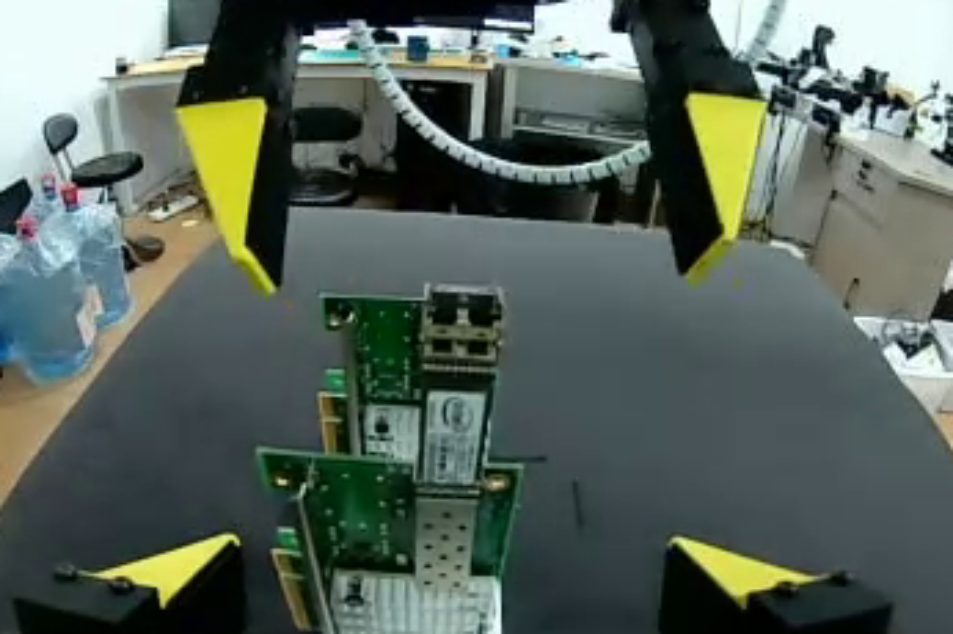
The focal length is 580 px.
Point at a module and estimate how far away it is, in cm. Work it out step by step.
Location: (389, 555)
Edge pixels: (268, 486), (519, 486)
Size in the image = 519 − 268 = 251 px
Physical size ≈ 6.5 cm
Distance from the camera = focal length × physical size ÷ size in the image = 580 × 6.5 ÷ 251 = 15.0 cm
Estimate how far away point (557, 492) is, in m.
0.321
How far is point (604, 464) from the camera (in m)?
0.341
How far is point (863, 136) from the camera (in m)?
1.648
